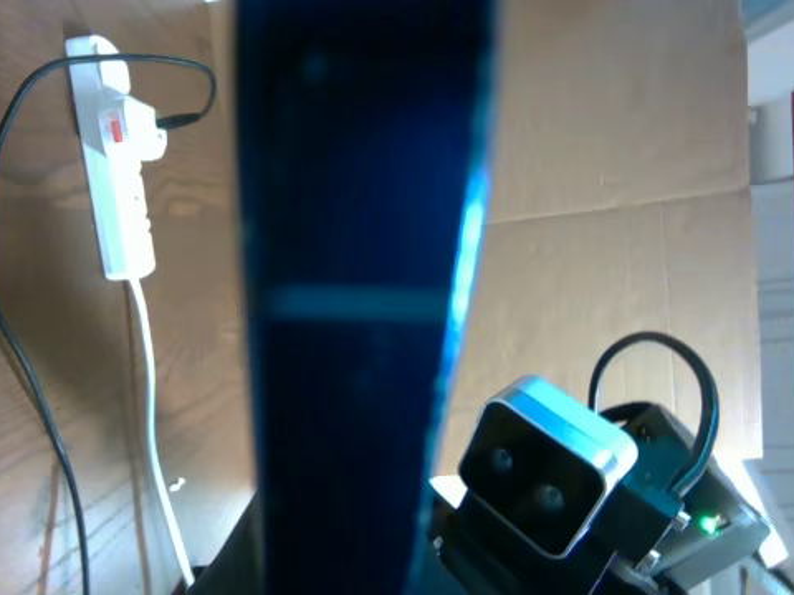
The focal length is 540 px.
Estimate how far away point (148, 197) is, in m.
0.58
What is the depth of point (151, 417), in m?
0.52
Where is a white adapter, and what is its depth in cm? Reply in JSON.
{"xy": [123, 138], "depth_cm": 44.6}
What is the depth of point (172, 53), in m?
0.70
